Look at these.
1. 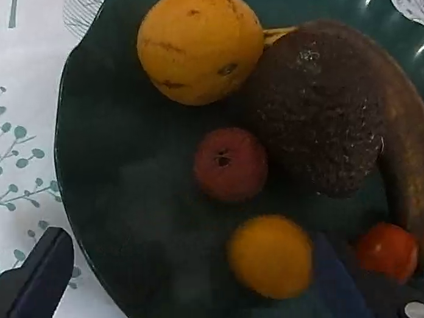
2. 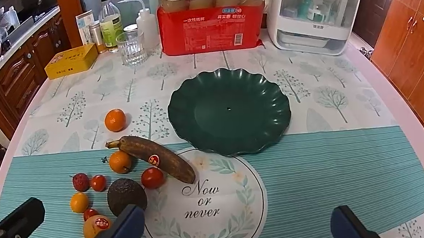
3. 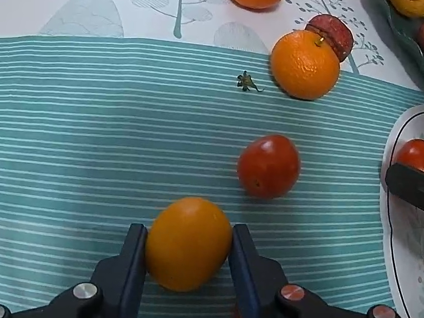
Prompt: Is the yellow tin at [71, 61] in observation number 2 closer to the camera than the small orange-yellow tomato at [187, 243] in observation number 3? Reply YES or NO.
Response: NO.

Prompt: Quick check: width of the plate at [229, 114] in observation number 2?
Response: 240 millimeters.

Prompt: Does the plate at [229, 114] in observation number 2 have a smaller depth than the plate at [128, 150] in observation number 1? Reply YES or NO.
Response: NO.

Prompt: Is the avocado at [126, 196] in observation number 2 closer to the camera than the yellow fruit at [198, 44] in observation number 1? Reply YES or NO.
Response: NO.

